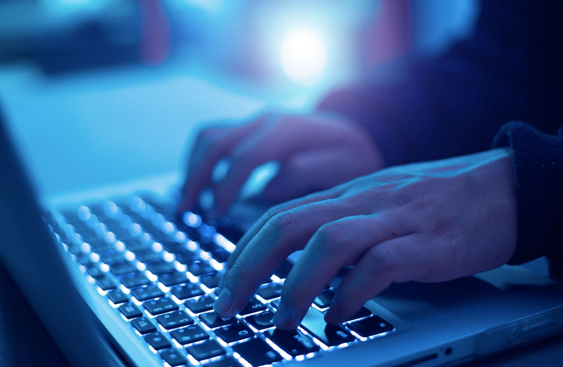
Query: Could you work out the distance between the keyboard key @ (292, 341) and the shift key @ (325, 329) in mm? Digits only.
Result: 18
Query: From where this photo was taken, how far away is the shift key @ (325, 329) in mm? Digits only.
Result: 376
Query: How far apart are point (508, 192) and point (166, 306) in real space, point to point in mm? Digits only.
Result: 187
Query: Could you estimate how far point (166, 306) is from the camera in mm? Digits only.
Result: 410
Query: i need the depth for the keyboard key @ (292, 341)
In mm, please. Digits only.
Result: 369
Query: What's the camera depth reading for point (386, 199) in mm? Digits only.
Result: 416
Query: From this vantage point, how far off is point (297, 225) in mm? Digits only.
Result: 402
